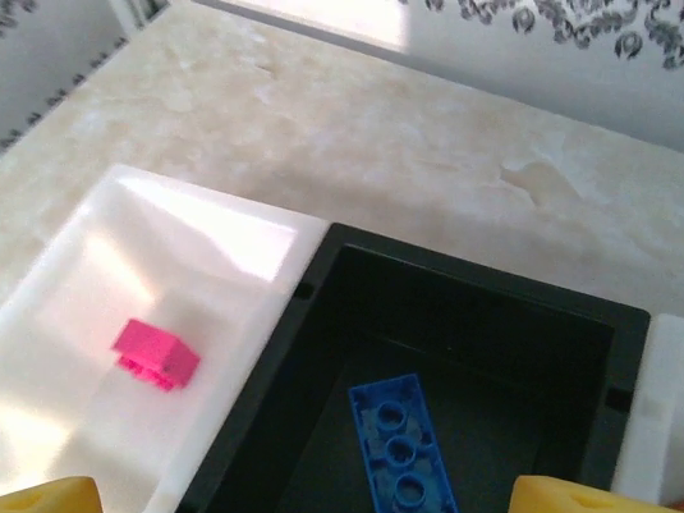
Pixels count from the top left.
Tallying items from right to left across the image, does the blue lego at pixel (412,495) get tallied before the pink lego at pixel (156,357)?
yes
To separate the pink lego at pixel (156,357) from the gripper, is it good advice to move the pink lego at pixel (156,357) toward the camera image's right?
no
